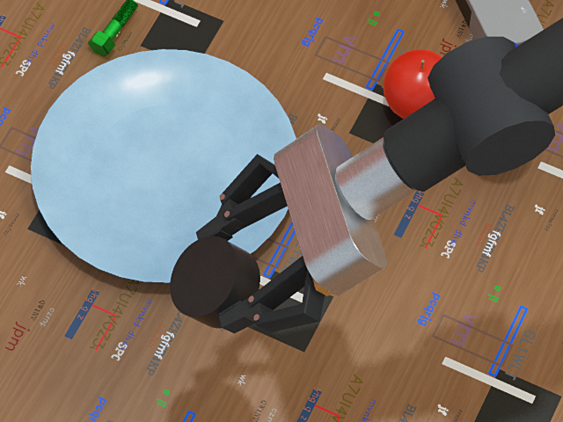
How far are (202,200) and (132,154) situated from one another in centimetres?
7.3

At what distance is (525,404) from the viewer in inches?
62.17

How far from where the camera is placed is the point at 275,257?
1638 mm

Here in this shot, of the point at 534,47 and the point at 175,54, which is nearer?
the point at 534,47

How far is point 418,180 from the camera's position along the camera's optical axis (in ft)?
4.408

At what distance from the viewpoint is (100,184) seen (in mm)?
1664

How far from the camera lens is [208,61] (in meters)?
1.706

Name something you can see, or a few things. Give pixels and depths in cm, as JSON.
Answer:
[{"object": "plate", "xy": [152, 157], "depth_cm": 167.6}, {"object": "cylinder", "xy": [212, 279], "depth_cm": 141.1}]

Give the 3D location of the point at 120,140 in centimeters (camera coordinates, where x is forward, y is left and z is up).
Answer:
(168.4, 13.2, 5.8)

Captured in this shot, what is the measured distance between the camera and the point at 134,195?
1.659 metres

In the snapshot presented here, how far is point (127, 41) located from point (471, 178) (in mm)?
314

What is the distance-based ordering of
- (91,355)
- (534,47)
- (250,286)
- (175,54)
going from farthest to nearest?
(175,54), (91,355), (250,286), (534,47)

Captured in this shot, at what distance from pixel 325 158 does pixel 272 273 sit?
0.271 m

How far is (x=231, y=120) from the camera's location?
1689mm

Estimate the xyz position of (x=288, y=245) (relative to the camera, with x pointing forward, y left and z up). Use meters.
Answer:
(1.643, -0.006, -0.028)

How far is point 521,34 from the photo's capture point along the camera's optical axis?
1.700 metres

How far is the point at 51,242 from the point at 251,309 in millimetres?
306
